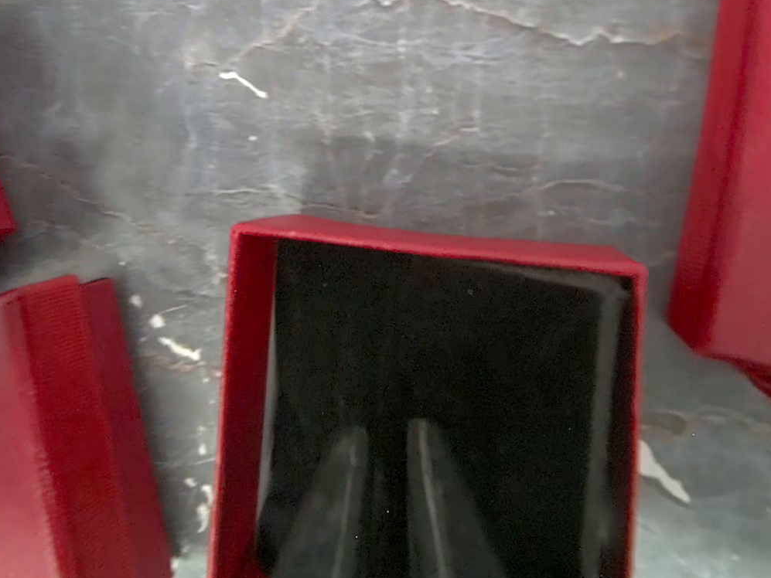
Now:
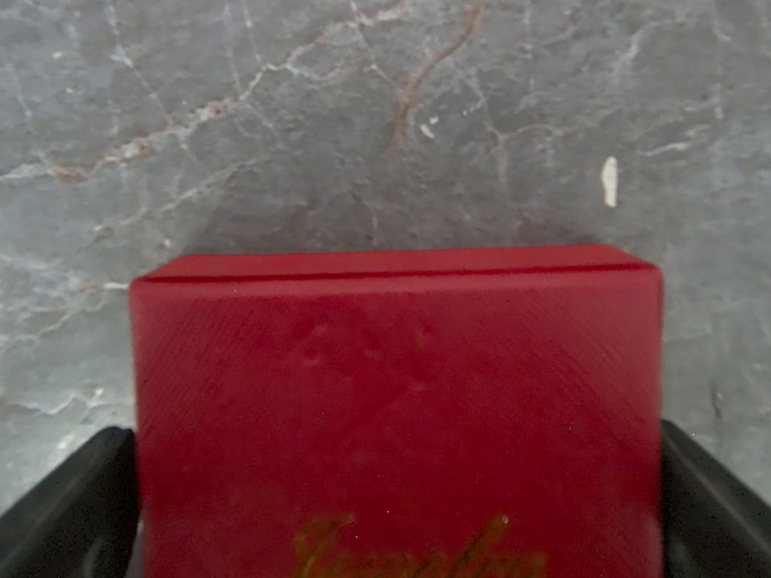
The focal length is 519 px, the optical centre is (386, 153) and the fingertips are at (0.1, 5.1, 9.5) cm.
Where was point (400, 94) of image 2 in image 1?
out of view
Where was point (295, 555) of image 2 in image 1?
out of view
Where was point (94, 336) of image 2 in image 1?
out of view
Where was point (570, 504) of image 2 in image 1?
out of view
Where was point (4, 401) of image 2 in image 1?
[538, 29]
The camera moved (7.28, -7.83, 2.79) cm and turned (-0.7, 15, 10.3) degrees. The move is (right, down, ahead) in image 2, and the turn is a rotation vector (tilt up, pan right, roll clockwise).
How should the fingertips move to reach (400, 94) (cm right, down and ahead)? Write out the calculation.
In image 1: out of view, so can't triangulate
Depth ≈ 10.1 cm
Right of the camera = (x − centre x) × depth ÷ focal length = (400 − 386) × 10.1 ÷ 519 = 0.3 cm
Down from the camera = (y − centre y) × depth ÷ focal length = (94 − 153) × 10.1 ÷ 519 = -1.1 cm
Offset = (right, down, depth) − fingertips = (0.3, -1.1, 10.1) − (0.1, 5.1, 9.5) = (0.2, -6.2, 0.6) cm
Between the fingers? no
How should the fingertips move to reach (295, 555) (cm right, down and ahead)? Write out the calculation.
In image 1: out of view, so can't triangulate
Depth ≈ 7.9 cm
Right of the camera ≈ -1.4 cm
Down from the camera ≈ 5.7 cm
Offset = (right, down, depth) − fingertips = (-1.4, 5.7, 7.9) − (0.1, 5.1, 9.5) = (-1.5, 0.6, -1.6) cm
Between the fingers? yes
